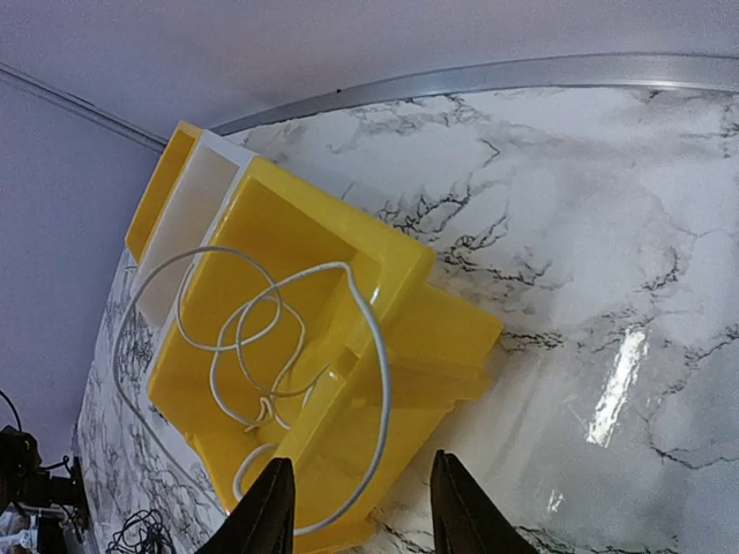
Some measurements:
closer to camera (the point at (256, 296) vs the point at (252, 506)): The point at (252, 506).
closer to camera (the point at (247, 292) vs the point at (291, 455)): The point at (291, 455).
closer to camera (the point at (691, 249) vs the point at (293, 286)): The point at (691, 249).
